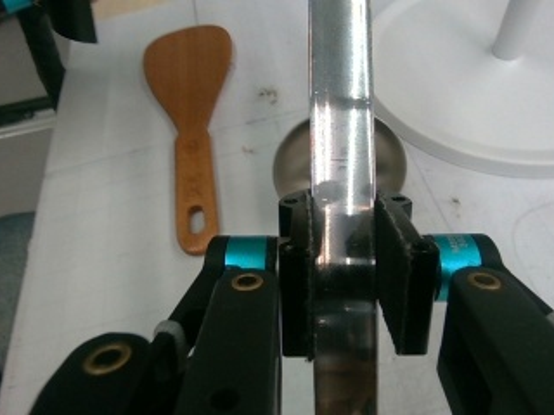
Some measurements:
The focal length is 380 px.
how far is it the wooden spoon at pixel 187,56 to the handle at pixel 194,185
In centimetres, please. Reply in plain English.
A straight line from the wooden spoon at pixel 187,56 to the handle at pixel 194,185 would be 13.8 centimetres long.
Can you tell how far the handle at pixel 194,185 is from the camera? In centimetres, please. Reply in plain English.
The depth of the handle at pixel 194,185 is 23.5 centimetres.
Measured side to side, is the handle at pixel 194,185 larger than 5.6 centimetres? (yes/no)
no
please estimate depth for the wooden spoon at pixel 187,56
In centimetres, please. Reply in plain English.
From the viewpoint of this photo, the wooden spoon at pixel 187,56 is 31.1 centimetres away.
